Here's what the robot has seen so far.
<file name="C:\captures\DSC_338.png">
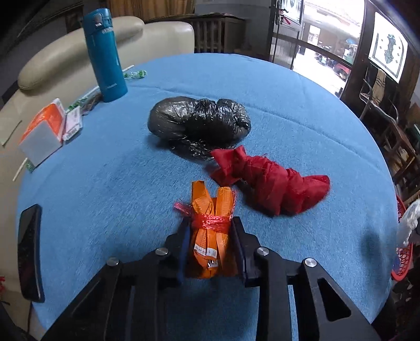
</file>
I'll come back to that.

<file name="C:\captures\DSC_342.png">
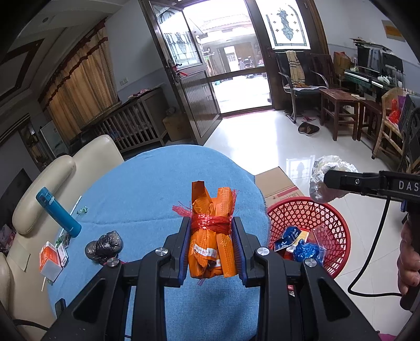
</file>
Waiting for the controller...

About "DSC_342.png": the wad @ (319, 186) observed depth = 0.141m
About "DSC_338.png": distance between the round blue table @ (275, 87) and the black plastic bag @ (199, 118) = 0.273m
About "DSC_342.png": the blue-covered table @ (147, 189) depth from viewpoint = 0.517m
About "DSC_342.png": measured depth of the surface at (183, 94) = 1.556m
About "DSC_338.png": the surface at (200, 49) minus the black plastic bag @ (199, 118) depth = 1.399m
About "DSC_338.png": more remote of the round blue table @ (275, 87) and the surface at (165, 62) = the surface at (165, 62)
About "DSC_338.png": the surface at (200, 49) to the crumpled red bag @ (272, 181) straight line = 2.204m
